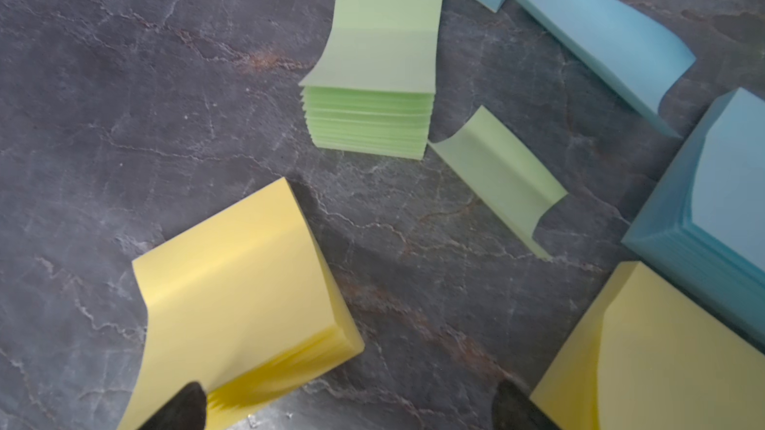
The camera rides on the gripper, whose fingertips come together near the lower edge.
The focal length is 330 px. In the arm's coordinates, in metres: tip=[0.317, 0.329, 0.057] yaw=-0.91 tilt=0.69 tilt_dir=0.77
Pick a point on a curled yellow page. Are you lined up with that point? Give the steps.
Curled yellow page: pixel (250, 267)
Where the gripper would land if it went straight down: (356, 371)
Gap right in the picture ≈ -0.043 m
Gap up in the picture ≈ 0.040 m
Picture right, in the arm's axes = (cos(yaw), sin(yaw)) = (cos(-0.91), sin(-0.91)) = (0.614, -0.790)
Picture up, in the arm's axes = (-sin(yaw), cos(yaw)) = (0.790, 0.614)
Move = gap right × picture right + gap up × picture up = -0.043 × (0.614, -0.790) + 0.040 × (0.790, 0.614) = (0.005, 0.059) m
Target = tip + move = (0.317, 0.329) + (0.005, 0.059) = (0.322, 0.388) m
Distance to move = √(0.005² + 0.059²) = 0.059 m
Lined up (within 0.02 m)? 0.059 ≥ 0.02, so no
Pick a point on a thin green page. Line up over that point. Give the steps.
Thin green page: pixel (486, 156)
Where the gripper would land if it went straight down: (356, 371)
Gap right in the picture ≈ 0.059 m
Gap up in the picture ≈ 0.087 m
Picture right, in the arm's axes = (cos(yaw), sin(yaw)) = (cos(-0.91), sin(-0.91)) = (0.614, -0.790)
Picture up, in the arm's axes = (-sin(yaw), cos(yaw)) = (0.790, 0.614)
Move = gap right × picture right + gap up × picture up = 0.059 × (0.614, -0.790) + 0.087 × (0.790, 0.614) = (0.105, 0.007) m
Target = tip + move = (0.317, 0.329) + (0.105, 0.007) = (0.422, 0.336) m
Distance to move = √(0.105² + 0.007²) = 0.105 m
Lined up already (within 0.02 m)? 0.105 ≥ 0.02, so no
